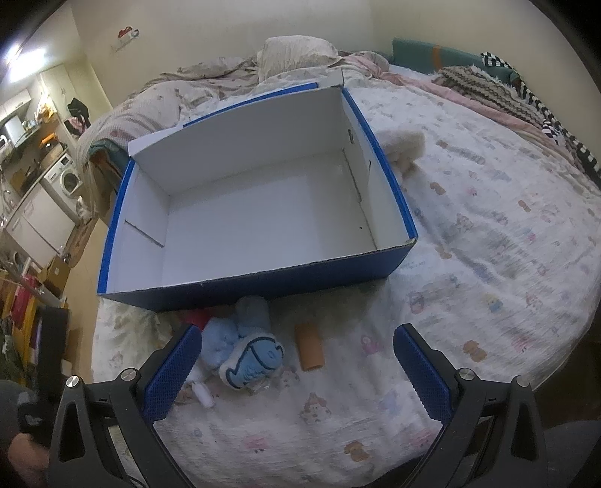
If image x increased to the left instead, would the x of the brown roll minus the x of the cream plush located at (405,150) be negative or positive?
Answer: positive
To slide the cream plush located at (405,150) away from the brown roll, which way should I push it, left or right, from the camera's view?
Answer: right
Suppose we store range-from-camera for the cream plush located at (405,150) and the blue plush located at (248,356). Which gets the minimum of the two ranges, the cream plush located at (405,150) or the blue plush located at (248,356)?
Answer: the blue plush
